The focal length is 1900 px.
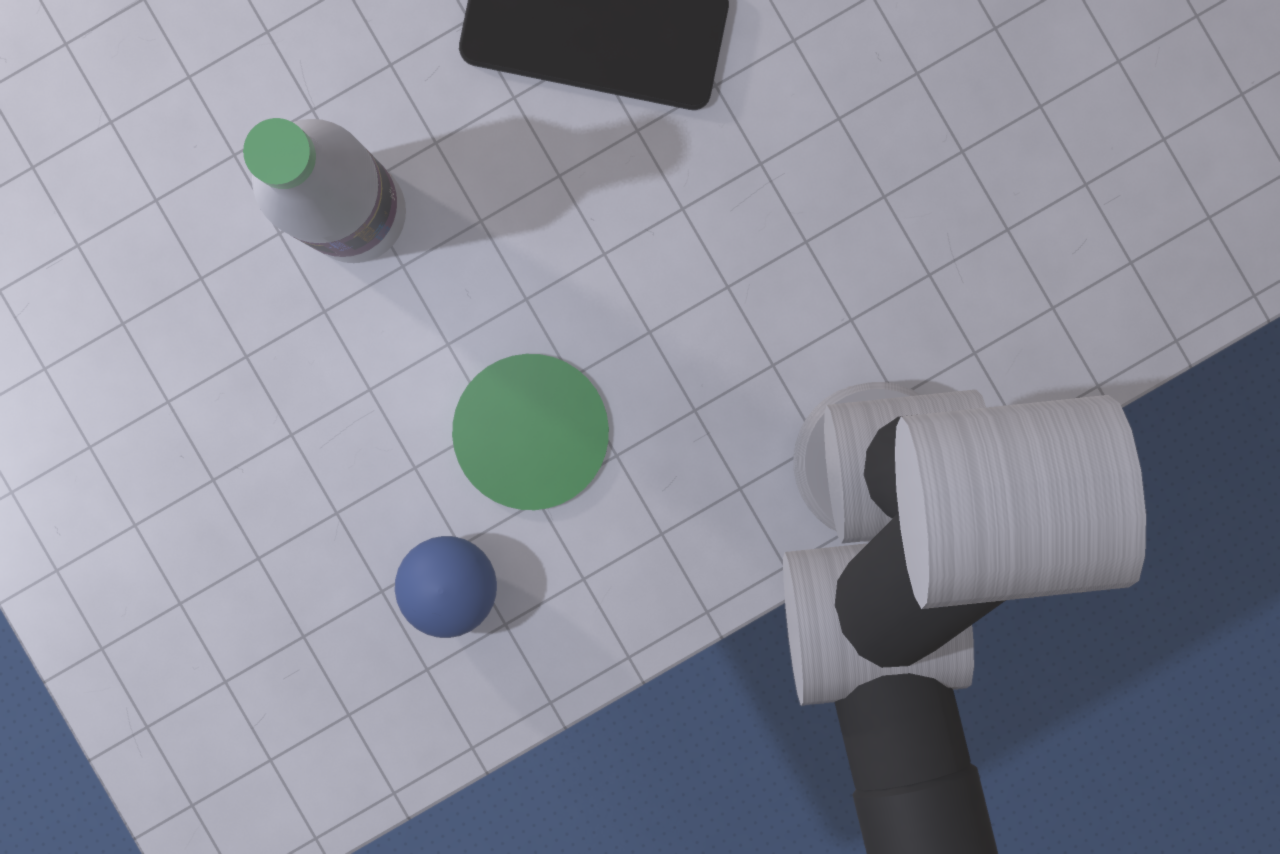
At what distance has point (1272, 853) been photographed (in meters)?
1.92

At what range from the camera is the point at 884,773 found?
2.686 feet

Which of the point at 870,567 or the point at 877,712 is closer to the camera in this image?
the point at 870,567

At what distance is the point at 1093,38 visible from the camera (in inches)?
42.81

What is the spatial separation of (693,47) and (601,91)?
58mm

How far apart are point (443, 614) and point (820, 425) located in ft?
0.76

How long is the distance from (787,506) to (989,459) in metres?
0.45

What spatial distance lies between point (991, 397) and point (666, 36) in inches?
10.91

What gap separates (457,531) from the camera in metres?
1.09

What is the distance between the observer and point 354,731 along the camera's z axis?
1.09 metres

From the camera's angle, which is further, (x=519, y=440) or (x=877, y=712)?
(x=519, y=440)

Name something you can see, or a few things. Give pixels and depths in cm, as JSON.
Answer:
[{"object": "coaster", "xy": [530, 431], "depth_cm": 108.3}]

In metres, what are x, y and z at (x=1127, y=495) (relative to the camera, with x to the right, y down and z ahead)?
(0.164, 0.023, 0.640)

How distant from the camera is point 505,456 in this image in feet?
3.55

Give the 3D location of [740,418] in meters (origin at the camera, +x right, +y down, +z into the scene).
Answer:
(0.058, -0.005, 1.087)

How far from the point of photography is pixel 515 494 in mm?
1082

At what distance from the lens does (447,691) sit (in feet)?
3.56
